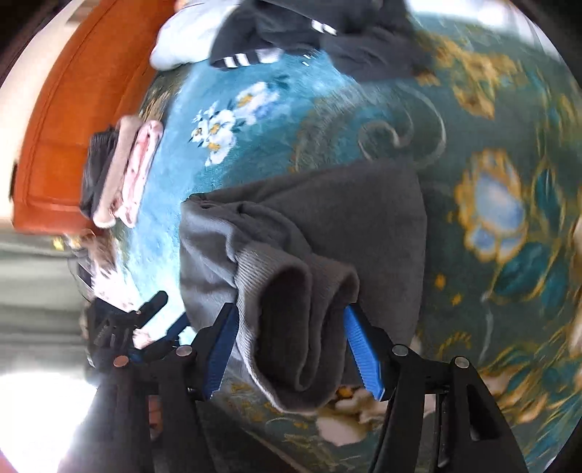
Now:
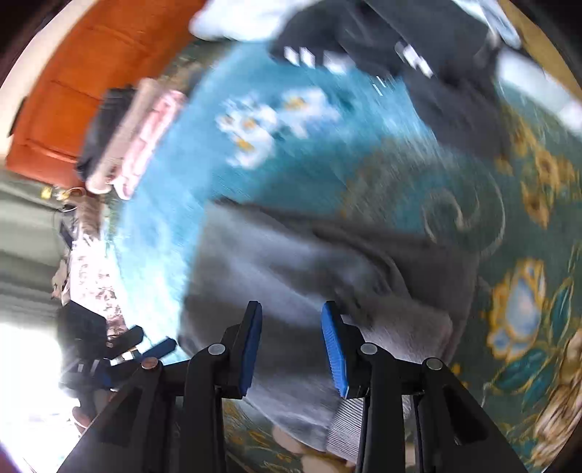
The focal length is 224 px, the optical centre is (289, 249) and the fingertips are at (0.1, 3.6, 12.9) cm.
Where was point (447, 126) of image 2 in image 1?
[361, 67]
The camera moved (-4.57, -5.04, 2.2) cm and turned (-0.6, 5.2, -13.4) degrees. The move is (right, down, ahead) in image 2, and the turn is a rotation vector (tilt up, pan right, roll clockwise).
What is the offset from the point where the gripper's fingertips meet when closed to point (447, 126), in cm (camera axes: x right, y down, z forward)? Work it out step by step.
In image 1: (361, 67)
Lens distortion: too large to triangulate
Estimated depth ≈ 13.6 cm
Right of the camera ≈ 13.9 cm
Down from the camera ≈ -10.8 cm
Offset = (right, down, depth) - fingertips = (13.9, -10.8, 13.6) - (0.1, 3.6, 12.9) = (13.8, -14.4, 0.7) cm
Would closing now pinch that exact spot? no
